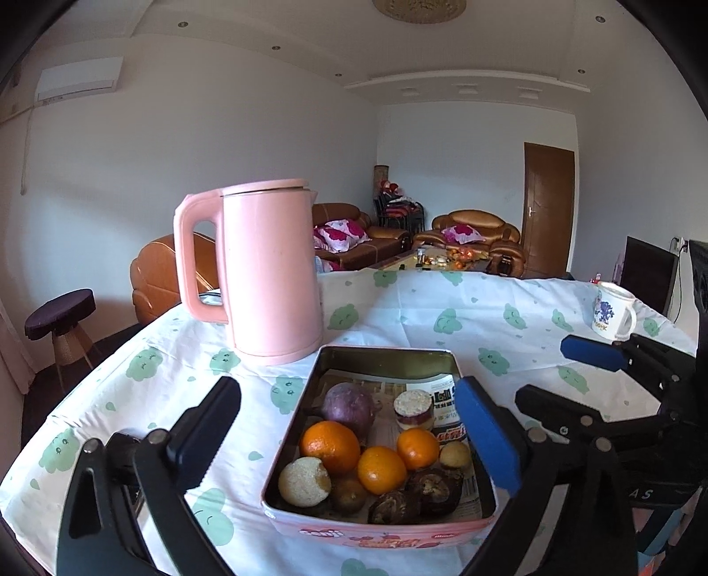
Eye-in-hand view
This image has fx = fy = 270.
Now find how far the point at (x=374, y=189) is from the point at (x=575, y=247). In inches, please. 141.7 in
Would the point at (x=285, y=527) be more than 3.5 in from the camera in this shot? yep
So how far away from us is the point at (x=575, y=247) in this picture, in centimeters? 303.5 cm
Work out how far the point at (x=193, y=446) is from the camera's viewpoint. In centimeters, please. 6.8 cm
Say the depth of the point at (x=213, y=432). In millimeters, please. 82 mm
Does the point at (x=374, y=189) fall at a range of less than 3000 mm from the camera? nope
